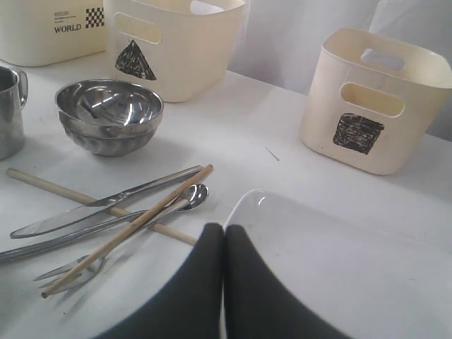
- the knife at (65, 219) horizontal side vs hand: left
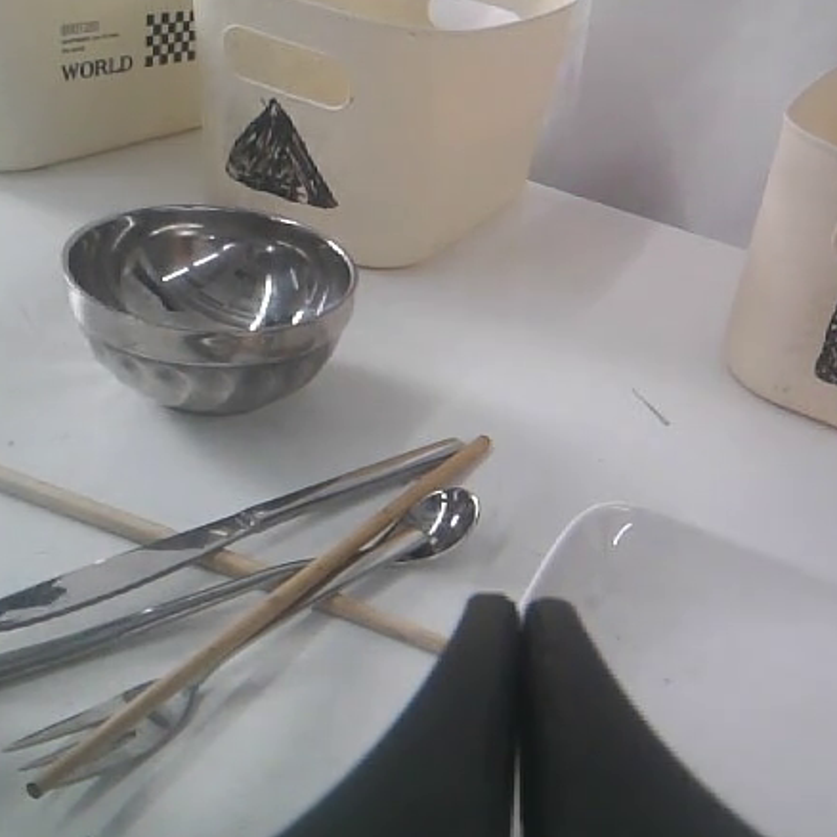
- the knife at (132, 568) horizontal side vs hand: left
